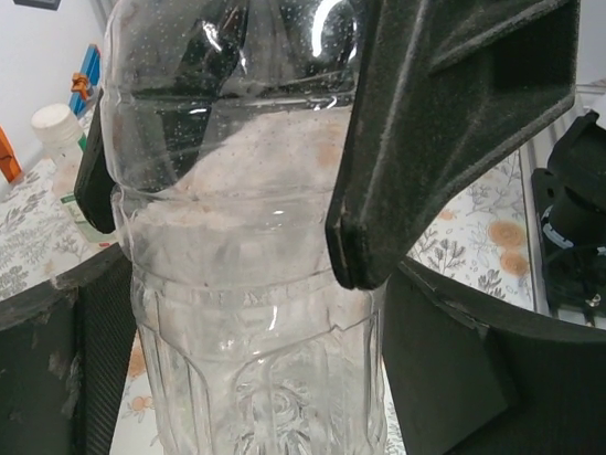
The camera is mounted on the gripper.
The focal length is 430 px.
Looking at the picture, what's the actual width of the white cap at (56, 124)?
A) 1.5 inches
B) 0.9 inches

A) 1.5 inches

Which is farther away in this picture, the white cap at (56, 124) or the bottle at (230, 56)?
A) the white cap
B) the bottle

A) the white cap

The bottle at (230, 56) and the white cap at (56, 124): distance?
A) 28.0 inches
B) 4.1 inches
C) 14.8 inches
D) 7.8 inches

C) 14.8 inches

